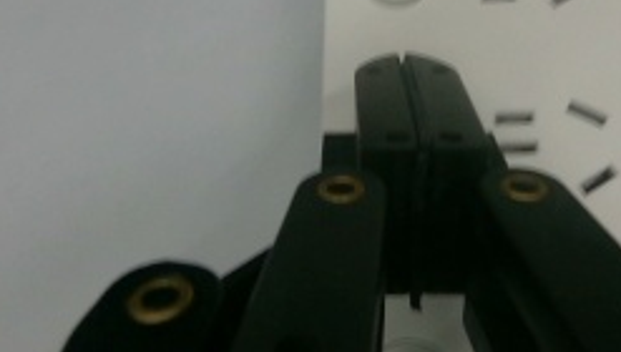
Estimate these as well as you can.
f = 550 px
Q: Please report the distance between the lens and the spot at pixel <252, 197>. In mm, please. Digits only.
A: 144
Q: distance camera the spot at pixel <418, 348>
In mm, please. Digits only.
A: 88
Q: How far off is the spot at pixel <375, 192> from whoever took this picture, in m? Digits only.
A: 0.076
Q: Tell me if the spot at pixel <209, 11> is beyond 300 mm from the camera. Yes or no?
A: no
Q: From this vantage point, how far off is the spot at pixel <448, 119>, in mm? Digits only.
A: 85
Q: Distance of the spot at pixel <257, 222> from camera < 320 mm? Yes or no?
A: yes
